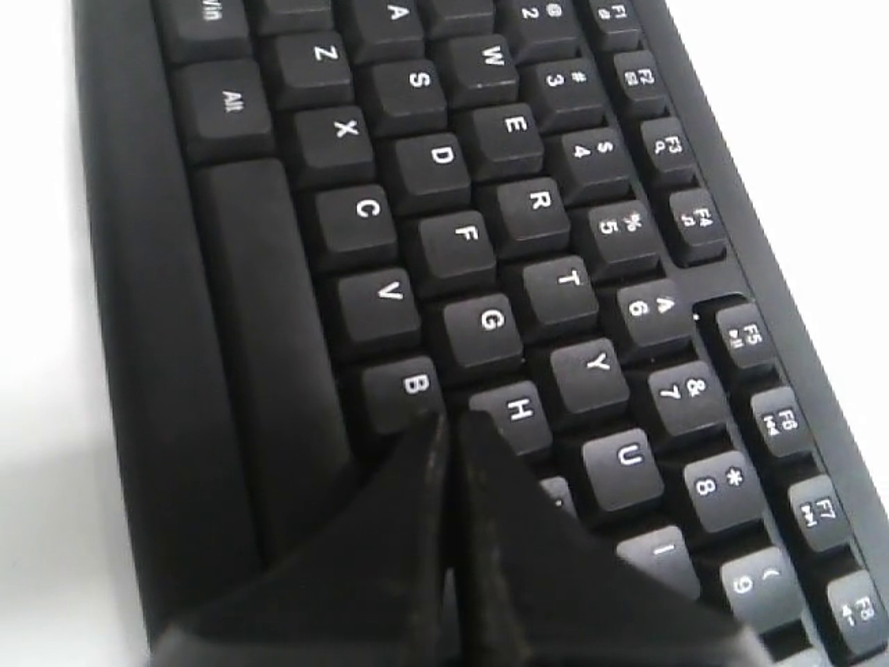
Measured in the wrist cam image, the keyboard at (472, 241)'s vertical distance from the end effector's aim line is 36 mm up.
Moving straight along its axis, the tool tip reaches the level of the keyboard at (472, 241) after 39 mm.
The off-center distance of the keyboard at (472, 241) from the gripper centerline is 5 mm right.
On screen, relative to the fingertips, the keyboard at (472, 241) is higher.
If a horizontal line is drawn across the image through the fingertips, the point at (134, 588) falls below it.
